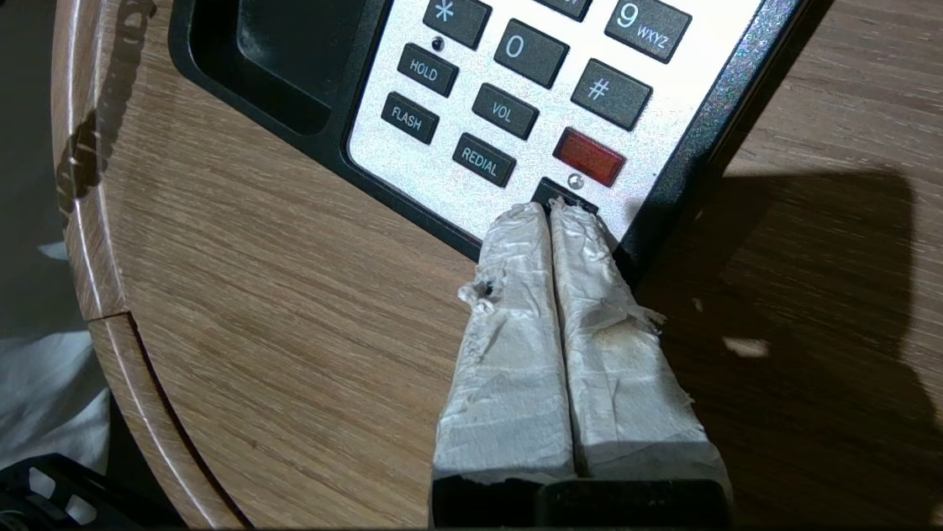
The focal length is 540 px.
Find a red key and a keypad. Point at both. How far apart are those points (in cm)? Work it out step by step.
Red key: at (577, 151), depth: about 11.6 cm
Keypad: at (529, 52), depth: about 11.6 cm
Offset across the image: about 2.4 cm
Depth offset = 11.6 - 11.6 = 0.0 cm
Total distance = sqrt(offset across the image^2 + depth offset^2) = sqrt(2.4^2 + 0.0^2) = 2.4 cm
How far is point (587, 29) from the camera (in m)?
0.11
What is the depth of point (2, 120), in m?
0.46
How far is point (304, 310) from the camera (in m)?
0.18
